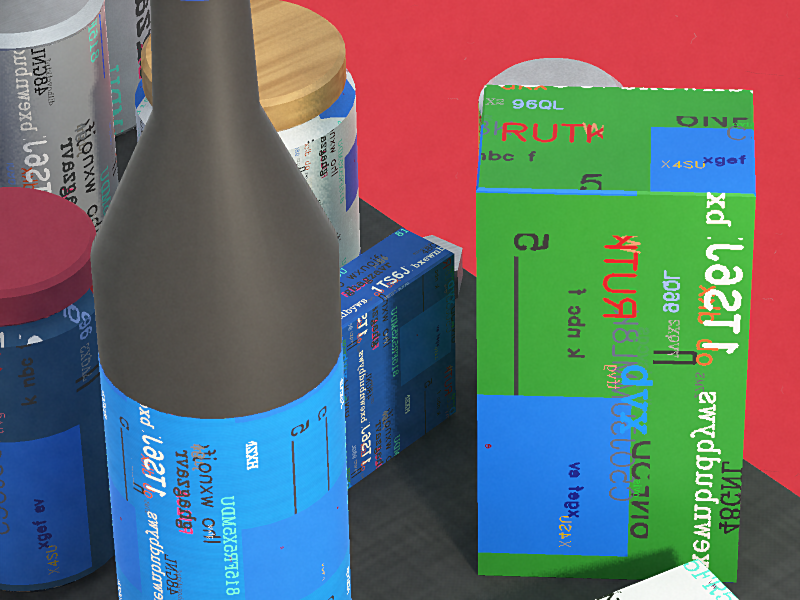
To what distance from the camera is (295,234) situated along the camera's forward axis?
1.074 meters

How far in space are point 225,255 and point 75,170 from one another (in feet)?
1.010

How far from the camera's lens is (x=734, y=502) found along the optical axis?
1.229 meters

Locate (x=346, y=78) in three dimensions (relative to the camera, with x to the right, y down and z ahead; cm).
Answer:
(-2.0, -8.2, 132.3)

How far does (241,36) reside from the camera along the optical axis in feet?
3.419

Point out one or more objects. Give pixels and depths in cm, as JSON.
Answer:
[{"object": "box", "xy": [612, 328], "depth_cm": 118.9}]

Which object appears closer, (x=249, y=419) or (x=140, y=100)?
(x=249, y=419)

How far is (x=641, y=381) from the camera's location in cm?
120.1

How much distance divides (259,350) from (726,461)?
0.213m

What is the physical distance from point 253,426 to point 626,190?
153mm

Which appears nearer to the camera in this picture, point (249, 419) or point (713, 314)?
point (249, 419)

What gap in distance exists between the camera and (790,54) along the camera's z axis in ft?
10.360

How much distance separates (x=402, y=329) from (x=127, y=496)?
18.5 cm

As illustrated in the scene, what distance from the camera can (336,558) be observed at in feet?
3.771

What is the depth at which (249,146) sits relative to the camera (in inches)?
41.74

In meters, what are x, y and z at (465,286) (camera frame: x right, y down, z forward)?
(0.025, -0.005, 1.396)

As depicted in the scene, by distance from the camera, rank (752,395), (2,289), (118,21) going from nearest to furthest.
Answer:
(2,289)
(118,21)
(752,395)

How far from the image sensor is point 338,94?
130.5cm
